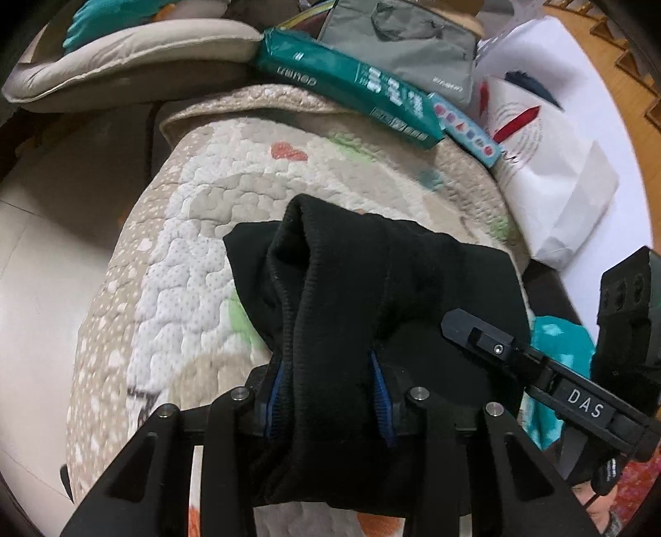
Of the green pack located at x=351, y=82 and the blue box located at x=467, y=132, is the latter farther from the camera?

yes

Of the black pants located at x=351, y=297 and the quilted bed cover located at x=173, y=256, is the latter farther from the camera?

yes

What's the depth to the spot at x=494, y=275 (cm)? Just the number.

14.6

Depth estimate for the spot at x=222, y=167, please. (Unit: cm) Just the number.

21.8

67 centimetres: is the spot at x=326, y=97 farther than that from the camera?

no

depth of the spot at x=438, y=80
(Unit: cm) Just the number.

40.8

